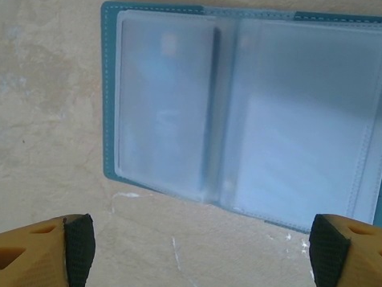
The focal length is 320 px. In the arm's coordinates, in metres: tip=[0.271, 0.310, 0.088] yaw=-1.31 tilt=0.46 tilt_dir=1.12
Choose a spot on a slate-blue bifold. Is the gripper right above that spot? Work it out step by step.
Slate-blue bifold: at (265, 109)
Where the gripper would land: (250, 162)
Error right in the picture ≈ 0.007 m
Error up in the picture ≈ 0.026 m
Picture right, in the arm's axes = (cos(yaw), sin(yaw)) = (cos(-1.31), sin(-1.31)) = (0.258, -0.966)
Picture up, in the arm's axes = (-sin(yaw), cos(yaw)) = (0.966, 0.258)
Move = error right × picture right + error up × picture up = 0.007 × (0.258, -0.966) + 0.026 × (0.966, 0.258) = (0.027, 0.000) m
Target = tip + move = (0.271, 0.310) + (0.027, 0.000) = (0.298, 0.310) m
Distance to move = √(0.027² + 0.000²) = 0.027 m
Lined up (within 0.02 m)? 0.027 ≥ 0.02, so no
